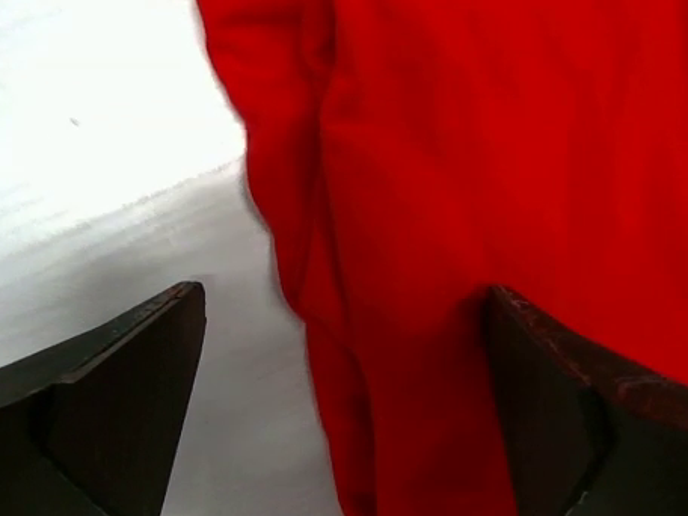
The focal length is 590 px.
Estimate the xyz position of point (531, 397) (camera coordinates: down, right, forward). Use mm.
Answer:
(25, 34, 107)

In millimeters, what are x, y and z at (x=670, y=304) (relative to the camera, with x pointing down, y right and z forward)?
(13, 92, 164)

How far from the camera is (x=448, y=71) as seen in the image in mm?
139

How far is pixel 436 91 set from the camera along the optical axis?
139 mm

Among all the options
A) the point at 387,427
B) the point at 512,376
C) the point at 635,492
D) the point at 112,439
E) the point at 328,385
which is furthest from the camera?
the point at 328,385

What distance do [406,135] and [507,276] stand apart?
4.3 centimetres

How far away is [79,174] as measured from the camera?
158mm

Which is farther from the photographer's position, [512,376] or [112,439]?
[512,376]

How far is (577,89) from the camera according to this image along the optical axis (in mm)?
157

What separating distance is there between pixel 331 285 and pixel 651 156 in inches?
3.84

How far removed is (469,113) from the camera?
14.3cm

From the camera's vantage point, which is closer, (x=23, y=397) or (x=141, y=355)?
(x=23, y=397)

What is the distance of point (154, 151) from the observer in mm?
161

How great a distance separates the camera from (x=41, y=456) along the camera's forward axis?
0.080 metres

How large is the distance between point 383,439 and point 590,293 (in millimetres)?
68

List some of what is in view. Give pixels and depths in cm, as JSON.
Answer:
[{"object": "t-shirt", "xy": [571, 91], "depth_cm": 15.6}]

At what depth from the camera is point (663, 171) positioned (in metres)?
0.162
